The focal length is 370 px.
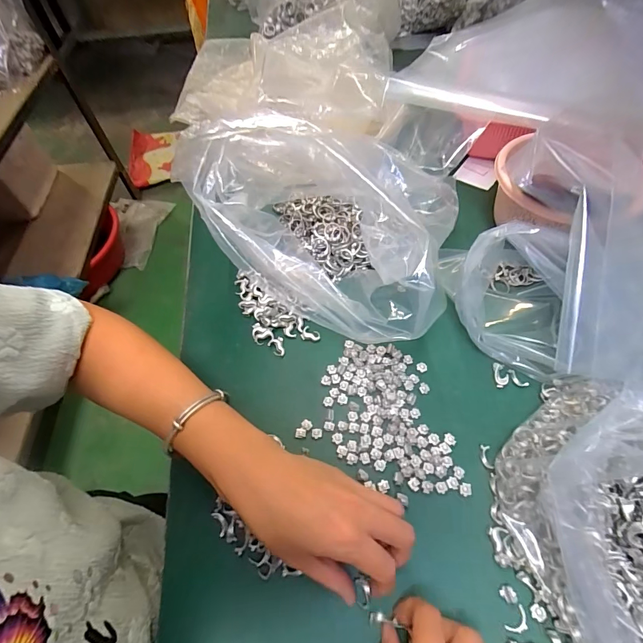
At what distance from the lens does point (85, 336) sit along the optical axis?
0.290 m

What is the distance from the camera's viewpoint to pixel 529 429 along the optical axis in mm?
316

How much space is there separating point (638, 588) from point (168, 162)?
1903mm

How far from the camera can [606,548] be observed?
256mm

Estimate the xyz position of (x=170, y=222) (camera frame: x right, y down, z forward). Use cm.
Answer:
(-62.5, -41.0, 149.9)

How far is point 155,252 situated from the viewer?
1.367m

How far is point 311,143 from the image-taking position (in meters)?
0.306

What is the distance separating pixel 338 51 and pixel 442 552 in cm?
69.6

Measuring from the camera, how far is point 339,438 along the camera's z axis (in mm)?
337

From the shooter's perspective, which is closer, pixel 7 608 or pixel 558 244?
pixel 7 608

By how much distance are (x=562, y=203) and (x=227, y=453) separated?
355 millimetres

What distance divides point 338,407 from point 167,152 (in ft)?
5.694

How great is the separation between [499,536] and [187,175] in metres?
1.757

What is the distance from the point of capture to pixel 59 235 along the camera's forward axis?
129.7 cm

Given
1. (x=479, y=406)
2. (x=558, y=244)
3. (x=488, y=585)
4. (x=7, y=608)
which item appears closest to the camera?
(x=7, y=608)

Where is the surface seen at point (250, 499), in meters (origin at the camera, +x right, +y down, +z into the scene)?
(-0.047, 0.117, 0.254)

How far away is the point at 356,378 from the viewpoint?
364 mm

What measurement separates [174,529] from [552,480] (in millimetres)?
288

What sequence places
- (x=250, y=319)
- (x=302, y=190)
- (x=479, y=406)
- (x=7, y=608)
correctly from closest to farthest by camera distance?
(x=7, y=608) < (x=479, y=406) < (x=250, y=319) < (x=302, y=190)

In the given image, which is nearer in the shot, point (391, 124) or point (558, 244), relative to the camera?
point (558, 244)

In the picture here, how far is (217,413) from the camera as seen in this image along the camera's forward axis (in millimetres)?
285

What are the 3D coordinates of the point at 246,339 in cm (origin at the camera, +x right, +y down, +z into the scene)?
(-7.9, 1.8, 39.2)

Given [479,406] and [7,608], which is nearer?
[7,608]
